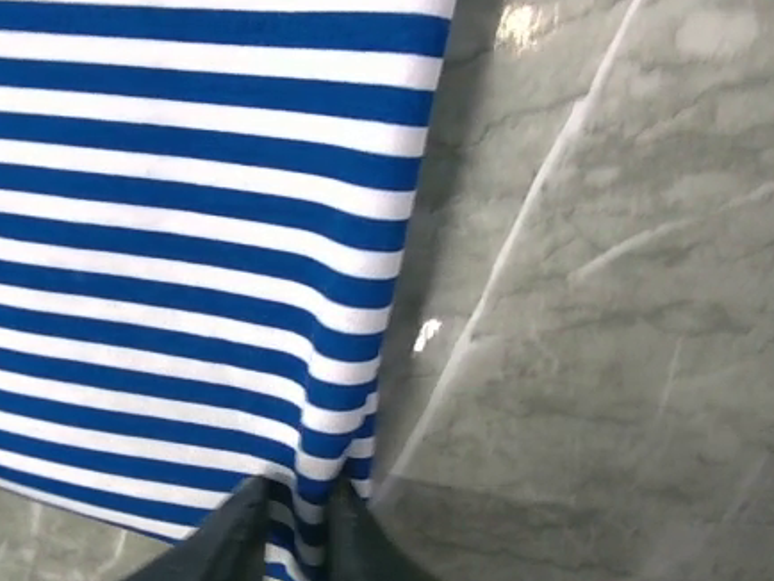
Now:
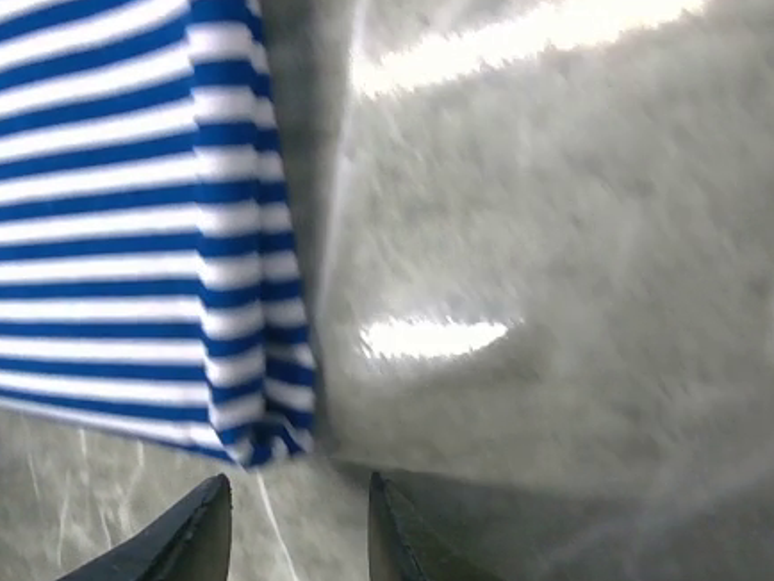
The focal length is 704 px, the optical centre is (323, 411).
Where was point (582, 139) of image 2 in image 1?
[729, 396]
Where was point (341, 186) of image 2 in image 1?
[458, 362]
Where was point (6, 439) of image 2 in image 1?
out of view
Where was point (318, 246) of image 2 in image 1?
[414, 408]
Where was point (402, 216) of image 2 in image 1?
[521, 407]
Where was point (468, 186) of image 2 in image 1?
[601, 401]
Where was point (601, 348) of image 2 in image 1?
[698, 564]
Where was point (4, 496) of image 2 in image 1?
out of view
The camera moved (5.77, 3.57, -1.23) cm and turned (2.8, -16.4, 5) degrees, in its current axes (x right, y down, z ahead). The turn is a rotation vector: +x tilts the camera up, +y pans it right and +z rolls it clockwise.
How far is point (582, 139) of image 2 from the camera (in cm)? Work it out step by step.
In image 1: (729, 396)
Lens distortion: small
Corrected for the turn = (729, 396) rotated by (-2.8, 16.4, -5) degrees = (1058, 377)
Parallax in x = 1058 - 582 = 476 px
Pixels from centre = 1058 - 323 = 735 px
Depth = (focal length * move right - pixels from centre * move ahead) / parallax = (704 * 5.77 - 735 * (-1.23)) / 476 = (4062.08 - (-904.05)) / 476 = 4966.13 / 476 = 10.4 cm
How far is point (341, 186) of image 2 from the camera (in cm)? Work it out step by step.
In image 1: (458, 362)
Lens distortion: small
Corrected for the turn = (458, 362) rotated by (-2.8, 16.4, -5) degrees = (681, 371)
Parallax in x = 681 - 341 = 340 px
Pixels from centre = 681 - 323 = 358 px
Depth = (focal length * move right - pixels from centre * move ahead) / parallax = (704 * 5.77 - 358 * (-1.23)) / 340 = (4062.08 - (-440.34)) / 340 = 4502.42 / 340 = 13.2 cm
